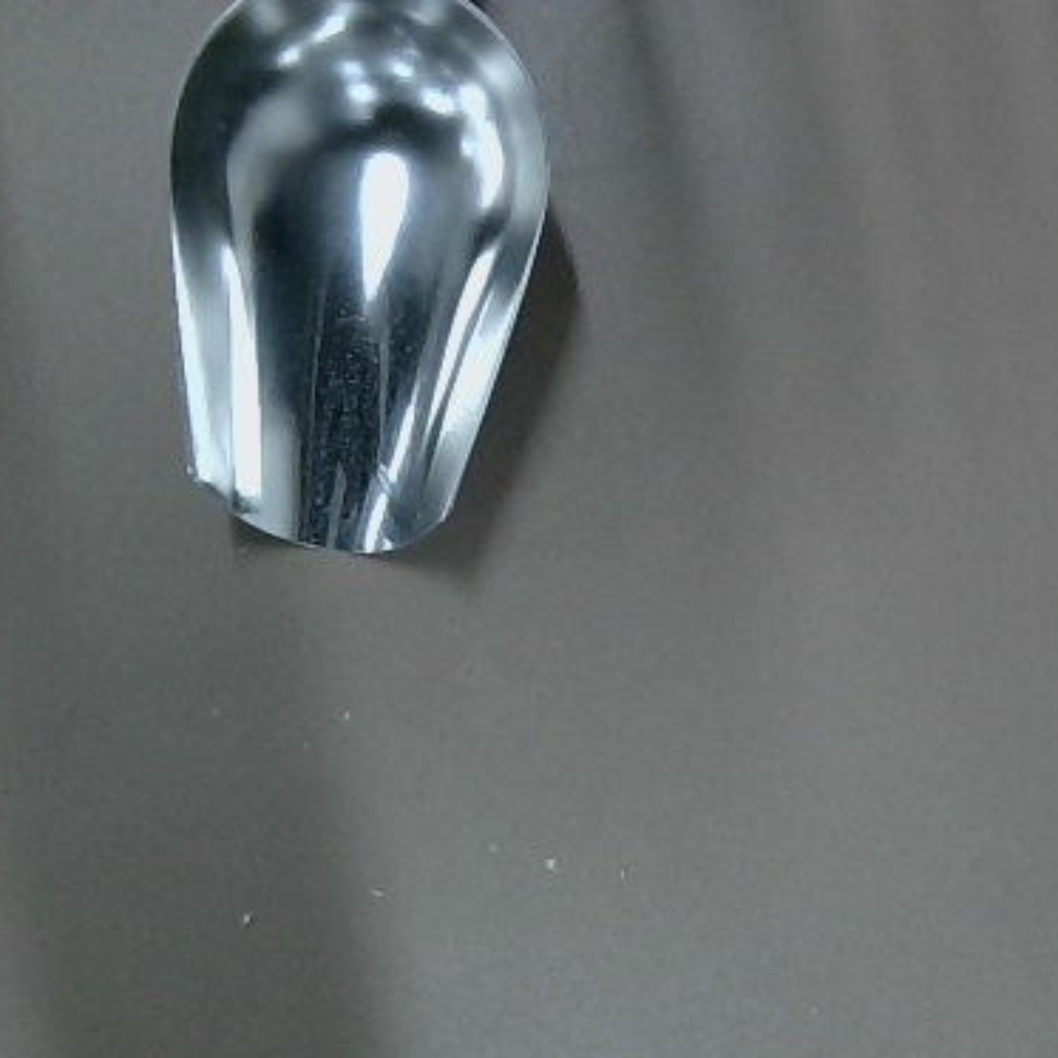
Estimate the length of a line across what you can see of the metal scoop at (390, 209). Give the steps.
True size ≈ 9.5 cm
Edges: (171, 209), (546, 209)
Apparent size = 546 - 171 = 375 px
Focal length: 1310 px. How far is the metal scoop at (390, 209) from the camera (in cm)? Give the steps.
Distance from the camera = focal length × true size / apparent size = 1310 × 9.5 / 375 = 33.2 cm
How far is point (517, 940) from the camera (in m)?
0.36
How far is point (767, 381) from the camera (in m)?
0.37
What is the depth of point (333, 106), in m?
0.33
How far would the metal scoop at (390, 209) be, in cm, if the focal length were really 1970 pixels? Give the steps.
Distance from the camera = focal length × true size / apparent size = 1970 × 9.5 / 375 = 49.9 cm
